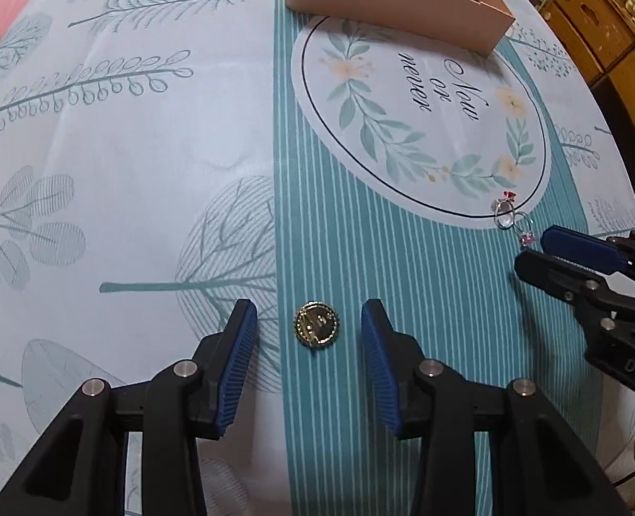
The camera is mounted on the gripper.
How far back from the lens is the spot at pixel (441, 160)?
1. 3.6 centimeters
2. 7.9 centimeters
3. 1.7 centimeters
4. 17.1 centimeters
4.
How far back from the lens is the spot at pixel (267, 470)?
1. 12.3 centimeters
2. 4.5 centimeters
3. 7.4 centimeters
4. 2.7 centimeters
1.
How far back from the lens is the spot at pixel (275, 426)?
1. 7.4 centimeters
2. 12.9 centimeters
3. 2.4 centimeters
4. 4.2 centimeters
2.
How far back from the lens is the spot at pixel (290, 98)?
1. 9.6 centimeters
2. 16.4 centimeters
2.
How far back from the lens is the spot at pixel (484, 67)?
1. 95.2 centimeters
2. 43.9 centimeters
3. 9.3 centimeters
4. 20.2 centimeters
4.
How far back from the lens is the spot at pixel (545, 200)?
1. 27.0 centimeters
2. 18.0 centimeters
2.
